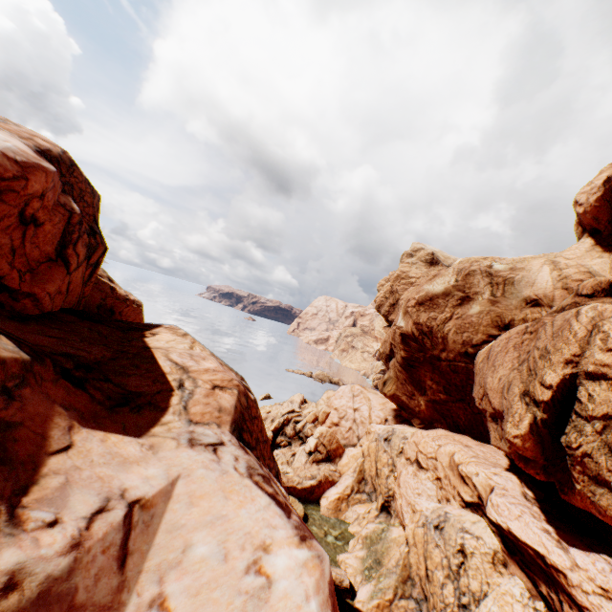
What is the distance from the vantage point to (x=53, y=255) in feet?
43.0

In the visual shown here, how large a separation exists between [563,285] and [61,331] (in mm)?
25382

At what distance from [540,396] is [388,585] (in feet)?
51.9

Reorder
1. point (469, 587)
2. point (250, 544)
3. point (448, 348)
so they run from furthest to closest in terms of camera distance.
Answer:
1. point (448, 348)
2. point (469, 587)
3. point (250, 544)

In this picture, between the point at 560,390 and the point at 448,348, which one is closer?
the point at 560,390

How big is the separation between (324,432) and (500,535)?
792 inches

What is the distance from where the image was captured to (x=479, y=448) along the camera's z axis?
22047 mm

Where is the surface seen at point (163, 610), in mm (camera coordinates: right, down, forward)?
(-2801, 5968, 5996)

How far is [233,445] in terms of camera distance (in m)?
10.5

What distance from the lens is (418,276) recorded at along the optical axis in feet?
217

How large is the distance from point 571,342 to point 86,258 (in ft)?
74.0

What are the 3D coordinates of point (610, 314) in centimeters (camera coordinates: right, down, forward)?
(1173, 31, 1179)

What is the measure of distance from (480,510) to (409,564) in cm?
610

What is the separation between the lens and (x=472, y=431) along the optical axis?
25375mm

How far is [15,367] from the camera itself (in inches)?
290

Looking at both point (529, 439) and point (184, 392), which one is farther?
point (529, 439)

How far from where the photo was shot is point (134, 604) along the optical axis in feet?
19.4

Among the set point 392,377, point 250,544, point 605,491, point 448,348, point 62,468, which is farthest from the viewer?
point 392,377

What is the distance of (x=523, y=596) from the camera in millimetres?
14836

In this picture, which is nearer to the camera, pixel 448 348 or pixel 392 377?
pixel 448 348

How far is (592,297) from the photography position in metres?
14.8

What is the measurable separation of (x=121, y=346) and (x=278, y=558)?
979cm

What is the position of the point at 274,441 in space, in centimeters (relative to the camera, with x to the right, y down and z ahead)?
(-398, 1731, 3916)
